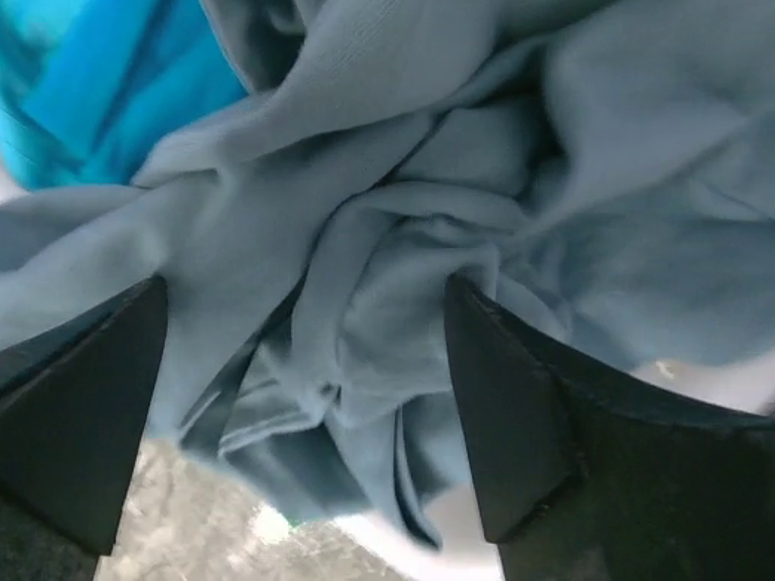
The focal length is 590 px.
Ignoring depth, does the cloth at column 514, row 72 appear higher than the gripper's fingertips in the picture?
yes

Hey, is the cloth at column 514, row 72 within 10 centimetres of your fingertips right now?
yes

